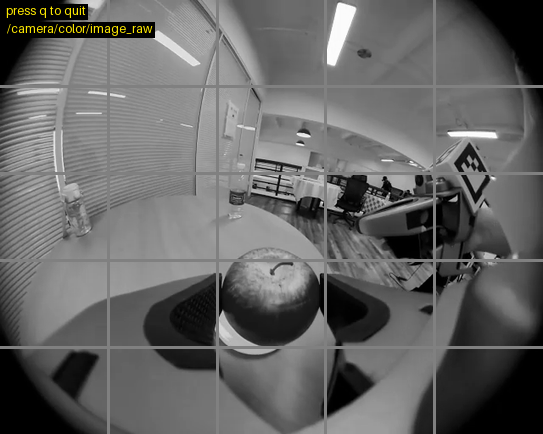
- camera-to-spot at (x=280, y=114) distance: 8.2 feet
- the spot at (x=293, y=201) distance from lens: 11.1 feet
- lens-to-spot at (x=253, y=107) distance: 6.6 feet
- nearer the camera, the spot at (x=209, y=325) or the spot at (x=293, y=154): the spot at (x=209, y=325)
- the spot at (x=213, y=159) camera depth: 4.5 feet
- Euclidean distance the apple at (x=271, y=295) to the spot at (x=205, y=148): 5.0 feet
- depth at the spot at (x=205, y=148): 3.8 feet
